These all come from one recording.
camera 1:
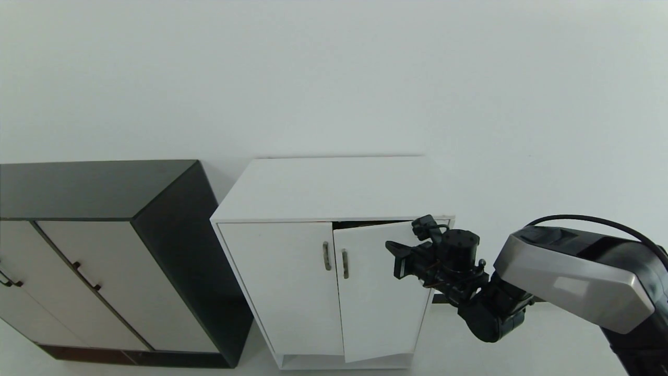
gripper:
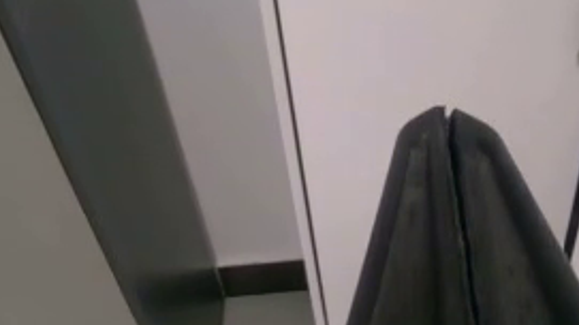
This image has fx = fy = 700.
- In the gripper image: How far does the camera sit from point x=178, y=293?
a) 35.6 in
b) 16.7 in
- a
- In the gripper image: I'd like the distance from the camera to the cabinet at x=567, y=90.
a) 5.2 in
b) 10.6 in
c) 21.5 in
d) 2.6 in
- c
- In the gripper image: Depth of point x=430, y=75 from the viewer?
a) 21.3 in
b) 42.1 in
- a
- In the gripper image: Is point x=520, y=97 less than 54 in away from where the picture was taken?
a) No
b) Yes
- b
